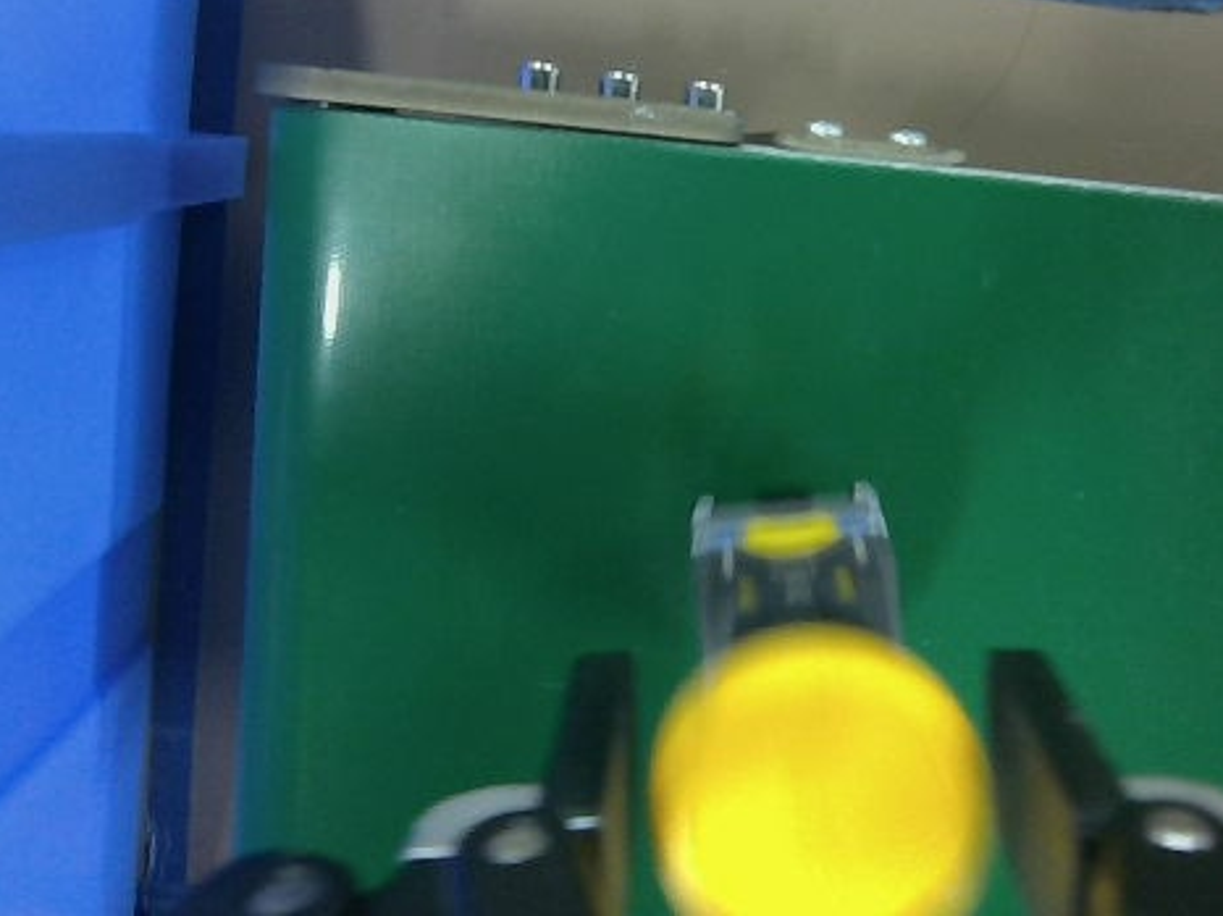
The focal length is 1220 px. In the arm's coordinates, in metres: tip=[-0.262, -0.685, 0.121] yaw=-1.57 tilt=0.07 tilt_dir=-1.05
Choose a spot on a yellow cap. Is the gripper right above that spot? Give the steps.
Yellow cap: pixel (825, 772)
Going straight down, the gripper lands at: (807, 726)
Offset right in the picture ≈ 0.001 m
Offset up in the picture ≈ 0.000 m
Picture right, in the arm's axes = (cos(yaw), sin(yaw)) = (cos(-1.57), sin(-1.57)) = (0.001, -1.000)
Picture up, in the arm's axes = (-sin(yaw), cos(yaw)) = (1.000, 0.001)
Move = offset right * picture right + offset up * picture up = 0.001 * (0.001, -1.000) + 0.000 * (1.000, 0.001) = (0.000, -0.001) m
New position = tip + move = (-0.262, -0.685) + (0.000, -0.001) = (-0.262, -0.686) m
Distance to move = sqrt(0.000^2 + (-0.001)^2) = 0.001 m
Lined up (within 0.02 m)? 0.001 < 0.02, so yes
